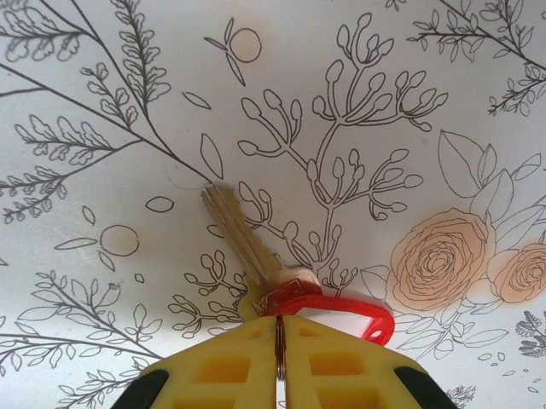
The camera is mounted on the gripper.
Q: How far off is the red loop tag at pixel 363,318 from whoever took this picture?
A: 11.0 centimetres
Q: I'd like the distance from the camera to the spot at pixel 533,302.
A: 13.0 centimetres
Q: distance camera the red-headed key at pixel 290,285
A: 9.8 centimetres
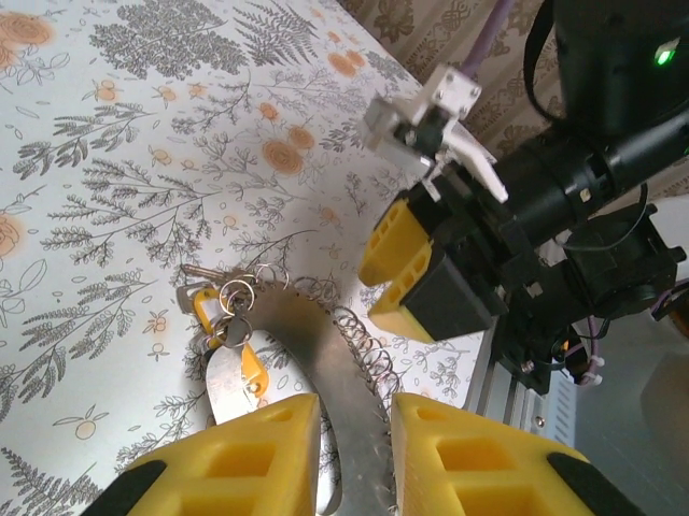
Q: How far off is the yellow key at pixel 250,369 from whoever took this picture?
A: 25.9 centimetres
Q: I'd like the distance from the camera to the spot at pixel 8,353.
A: 20.0 centimetres
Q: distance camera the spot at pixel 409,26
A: 65.1 centimetres
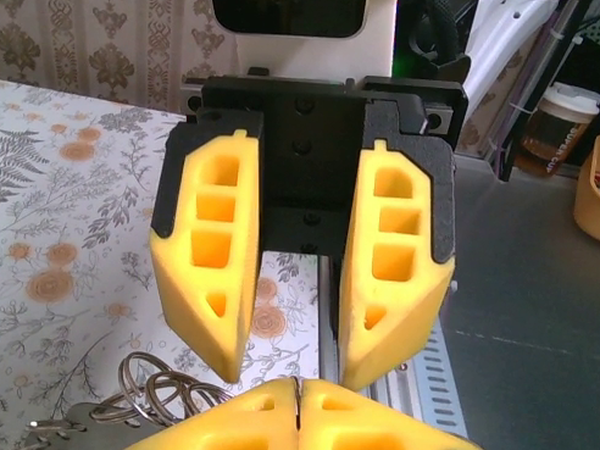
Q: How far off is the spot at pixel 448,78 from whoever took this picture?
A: 26.3 centimetres
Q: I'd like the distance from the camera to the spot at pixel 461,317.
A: 51.6 centimetres
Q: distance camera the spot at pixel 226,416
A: 7.5 centimetres
